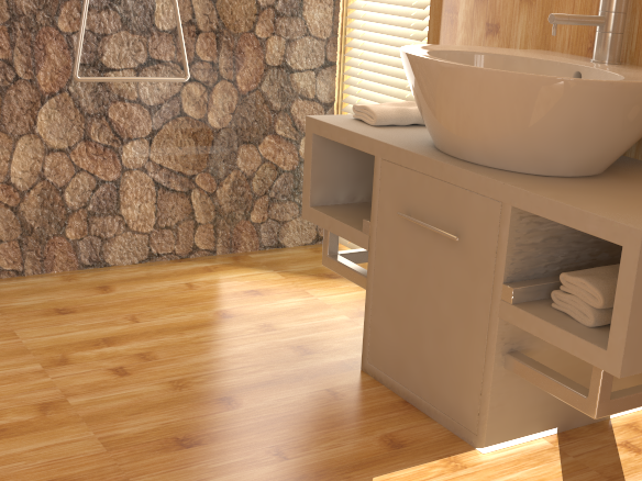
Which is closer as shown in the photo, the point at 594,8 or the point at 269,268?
the point at 594,8

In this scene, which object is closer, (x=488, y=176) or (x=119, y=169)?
(x=488, y=176)

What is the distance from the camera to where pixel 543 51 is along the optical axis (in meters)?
2.38

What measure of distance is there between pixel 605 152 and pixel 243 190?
152 centimetres

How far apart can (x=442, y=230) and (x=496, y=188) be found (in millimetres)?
202

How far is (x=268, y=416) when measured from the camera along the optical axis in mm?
2119

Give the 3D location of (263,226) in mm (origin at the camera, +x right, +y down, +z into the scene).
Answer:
(-188, -44, 3265)

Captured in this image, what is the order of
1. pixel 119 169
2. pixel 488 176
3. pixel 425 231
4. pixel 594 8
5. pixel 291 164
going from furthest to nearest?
pixel 291 164 > pixel 119 169 > pixel 594 8 > pixel 425 231 > pixel 488 176

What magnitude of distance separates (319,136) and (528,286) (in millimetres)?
816

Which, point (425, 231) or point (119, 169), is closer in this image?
point (425, 231)

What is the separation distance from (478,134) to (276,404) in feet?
2.46

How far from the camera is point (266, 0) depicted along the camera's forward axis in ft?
10.0

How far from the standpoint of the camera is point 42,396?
2.17 metres

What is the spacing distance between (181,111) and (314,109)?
46 centimetres

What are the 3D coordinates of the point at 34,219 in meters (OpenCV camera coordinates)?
(-0.81, -0.06, 2.89)

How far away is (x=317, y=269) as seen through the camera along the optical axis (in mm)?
3149

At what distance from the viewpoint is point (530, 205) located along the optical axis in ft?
5.88

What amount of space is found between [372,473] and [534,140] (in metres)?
0.73

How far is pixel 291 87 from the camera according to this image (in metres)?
3.18

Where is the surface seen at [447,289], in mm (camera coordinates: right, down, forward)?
(268, 103, 2041)

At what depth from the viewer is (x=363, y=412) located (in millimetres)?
2155

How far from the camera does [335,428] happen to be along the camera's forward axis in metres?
2.07

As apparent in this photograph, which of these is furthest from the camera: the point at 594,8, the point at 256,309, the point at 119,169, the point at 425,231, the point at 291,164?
the point at 291,164
